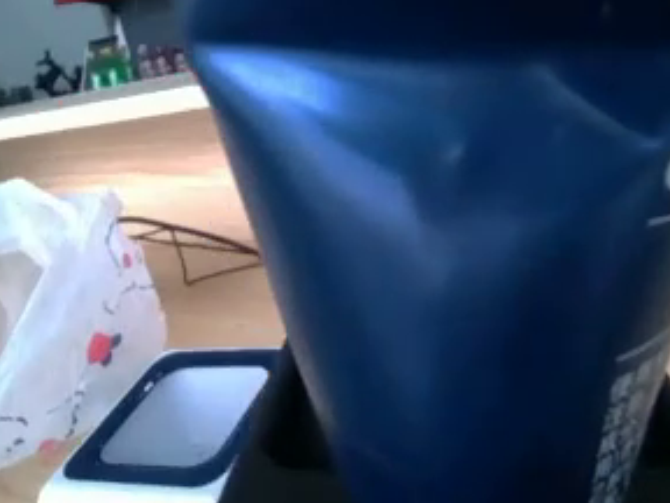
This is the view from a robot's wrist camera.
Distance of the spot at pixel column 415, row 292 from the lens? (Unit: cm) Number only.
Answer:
5.1
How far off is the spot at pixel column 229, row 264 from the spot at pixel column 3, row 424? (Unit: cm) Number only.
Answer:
32.6
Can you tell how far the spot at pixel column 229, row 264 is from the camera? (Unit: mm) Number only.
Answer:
743
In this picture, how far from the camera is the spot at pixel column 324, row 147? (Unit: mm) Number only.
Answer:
49
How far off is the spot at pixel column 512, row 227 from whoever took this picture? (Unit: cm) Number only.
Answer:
4.7
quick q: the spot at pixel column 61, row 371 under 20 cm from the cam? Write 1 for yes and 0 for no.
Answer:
0
